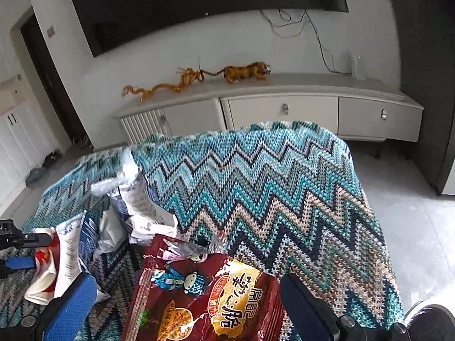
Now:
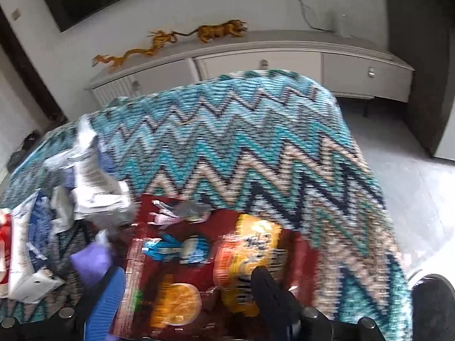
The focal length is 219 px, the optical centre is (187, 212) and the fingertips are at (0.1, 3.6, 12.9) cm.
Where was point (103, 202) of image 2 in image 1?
[158, 230]
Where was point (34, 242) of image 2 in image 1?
[83, 259]
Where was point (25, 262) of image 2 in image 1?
[71, 275]
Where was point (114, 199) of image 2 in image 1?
[167, 229]
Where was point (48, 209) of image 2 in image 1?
[93, 230]
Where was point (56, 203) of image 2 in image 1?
[104, 226]
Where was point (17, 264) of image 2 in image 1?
[64, 276]
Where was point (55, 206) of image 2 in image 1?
[103, 228]
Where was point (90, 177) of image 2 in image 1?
[138, 207]
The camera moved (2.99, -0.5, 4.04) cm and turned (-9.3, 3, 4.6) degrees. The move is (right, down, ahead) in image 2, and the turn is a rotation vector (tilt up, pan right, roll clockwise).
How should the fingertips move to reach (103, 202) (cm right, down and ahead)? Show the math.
Match in image 1: (158, 230)
Lens distortion: too large to triangulate
Estimated depth ≈ 17.6 cm
Right of the camera ≈ -7.2 cm
Down from the camera ≈ -0.9 cm
Offset = (right, down, depth) - fingertips = (-7.2, -0.9, 17.6) - (0.1, 3.6, 12.9) = (-7.3, -4.5, 4.7) cm
Between the fingers? no
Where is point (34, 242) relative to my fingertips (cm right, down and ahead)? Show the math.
Match in image 1: (83, 259)
Lens distortion: too large to triangulate
Estimated depth ≈ 17.9 cm
Right of the camera ≈ -15.3 cm
Down from the camera ≈ 3.1 cm
Offset = (right, down, depth) - fingertips = (-15.3, 3.1, 17.9) - (0.1, 3.6, 12.9) = (-15.4, -0.5, 5.0) cm
Between the fingers? no
